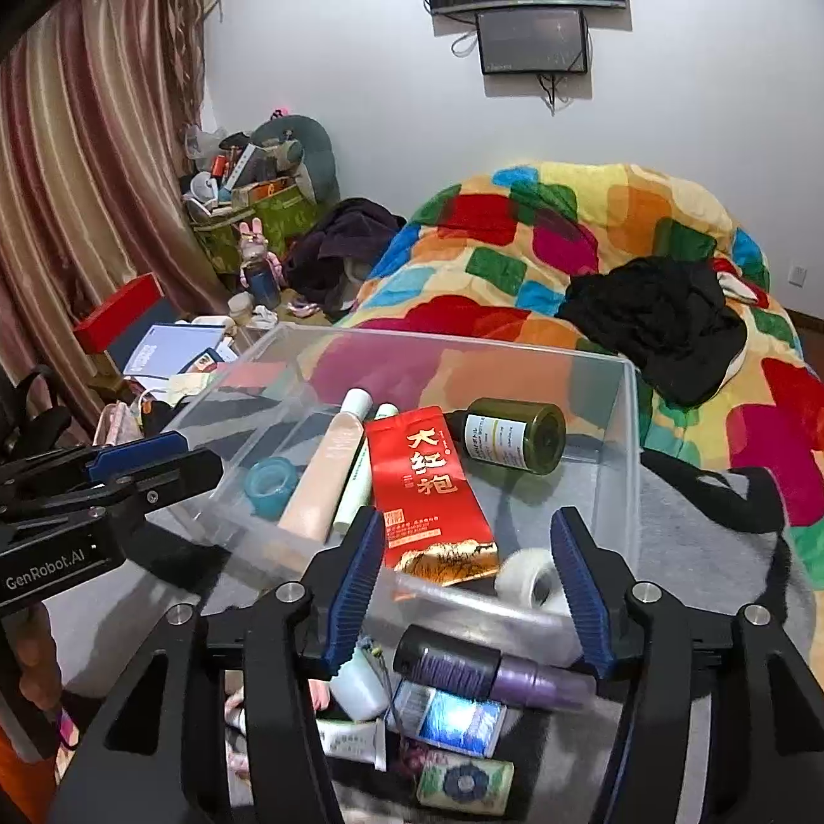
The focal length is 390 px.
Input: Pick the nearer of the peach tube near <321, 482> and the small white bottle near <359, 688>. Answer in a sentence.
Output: When the peach tube near <321, 482> and the small white bottle near <359, 688> are compared by distance to the camera, the closer is the small white bottle.
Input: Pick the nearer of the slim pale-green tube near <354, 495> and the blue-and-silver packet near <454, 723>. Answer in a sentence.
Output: When the slim pale-green tube near <354, 495> and the blue-and-silver packet near <454, 723> are compared by distance to the camera, the closer is the blue-and-silver packet.
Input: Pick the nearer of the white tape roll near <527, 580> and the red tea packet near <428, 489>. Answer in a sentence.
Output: When the white tape roll near <527, 580> and the red tea packet near <428, 489> are compared by distance to the camera, the closer is the white tape roll.
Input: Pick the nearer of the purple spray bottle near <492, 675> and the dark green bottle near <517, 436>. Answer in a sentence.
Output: When the purple spray bottle near <492, 675> and the dark green bottle near <517, 436> are compared by distance to the camera, the closer is the purple spray bottle.
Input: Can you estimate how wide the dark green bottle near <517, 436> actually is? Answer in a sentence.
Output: The real-world width of the dark green bottle near <517, 436> is close to 0.038 m.
